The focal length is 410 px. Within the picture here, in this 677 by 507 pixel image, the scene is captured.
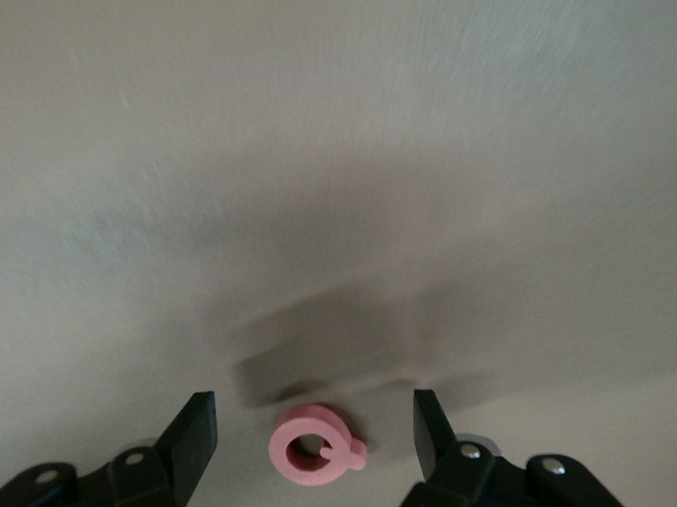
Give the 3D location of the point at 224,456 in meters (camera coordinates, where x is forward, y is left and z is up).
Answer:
(0.174, 0.050, -0.087)

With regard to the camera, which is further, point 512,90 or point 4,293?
point 4,293

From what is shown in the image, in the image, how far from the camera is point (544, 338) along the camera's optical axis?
0.151 metres

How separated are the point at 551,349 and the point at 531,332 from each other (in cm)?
1.1

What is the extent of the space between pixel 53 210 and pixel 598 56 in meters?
0.192

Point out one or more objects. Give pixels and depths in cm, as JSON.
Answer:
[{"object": "red round Q-like uppercase letter", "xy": [313, 456], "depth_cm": 16.8}]

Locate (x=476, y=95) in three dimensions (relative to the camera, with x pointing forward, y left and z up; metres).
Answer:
(0.130, -0.043, 0.051)

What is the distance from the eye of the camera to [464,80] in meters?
0.129

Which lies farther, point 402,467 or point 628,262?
point 402,467

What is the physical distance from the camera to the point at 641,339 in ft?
0.486

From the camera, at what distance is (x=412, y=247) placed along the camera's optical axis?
0.474ft

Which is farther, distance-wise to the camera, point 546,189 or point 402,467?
point 402,467

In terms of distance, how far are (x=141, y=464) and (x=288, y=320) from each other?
6.6 cm

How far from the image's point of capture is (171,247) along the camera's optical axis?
0.150 meters

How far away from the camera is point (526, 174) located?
0.135 metres

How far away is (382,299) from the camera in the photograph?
150 millimetres

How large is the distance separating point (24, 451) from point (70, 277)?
0.090 m

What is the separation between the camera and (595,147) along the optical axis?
13.2cm
